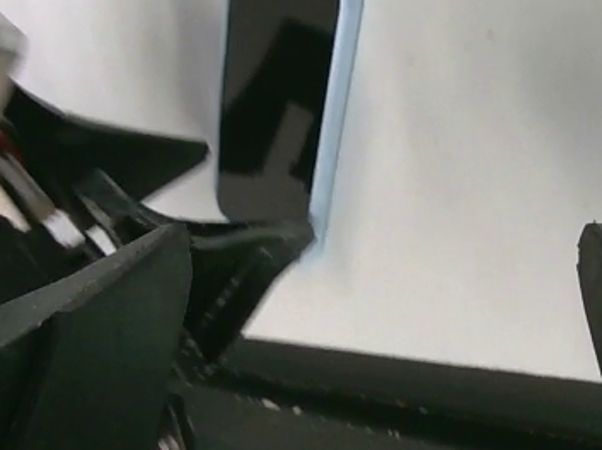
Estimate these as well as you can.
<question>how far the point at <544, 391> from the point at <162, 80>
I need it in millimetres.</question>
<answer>270 millimetres.</answer>
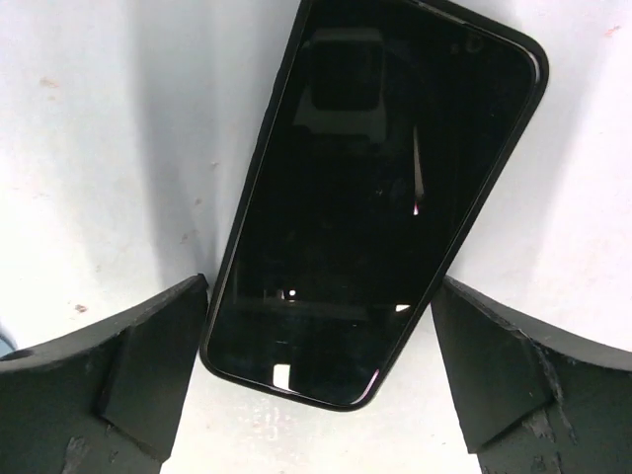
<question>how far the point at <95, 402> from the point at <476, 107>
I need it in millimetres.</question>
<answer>125 millimetres.</answer>
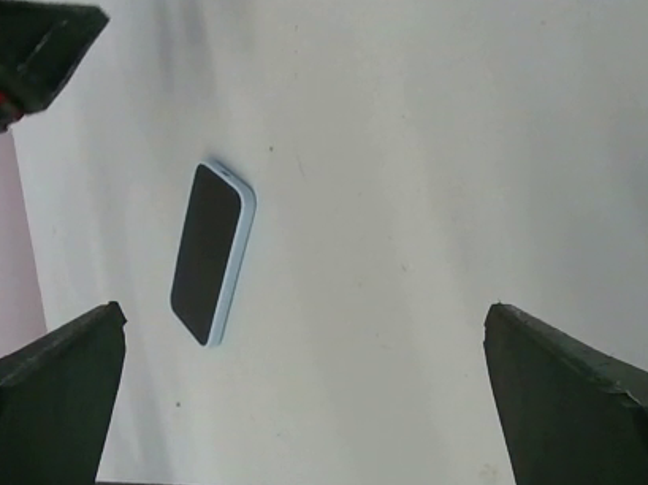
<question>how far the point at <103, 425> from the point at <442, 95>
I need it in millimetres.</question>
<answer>259 millimetres.</answer>
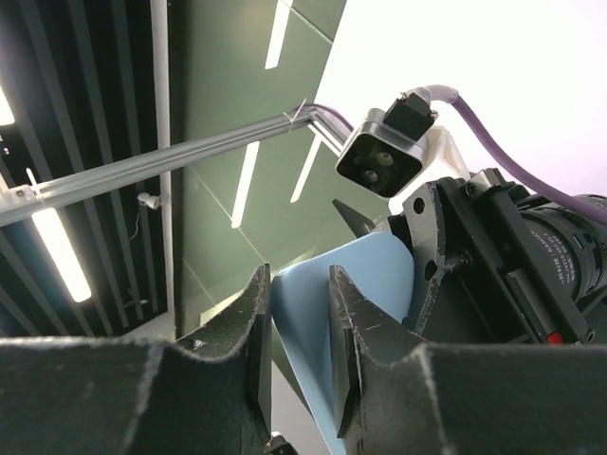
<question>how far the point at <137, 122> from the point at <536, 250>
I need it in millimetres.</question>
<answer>2301 millimetres.</answer>
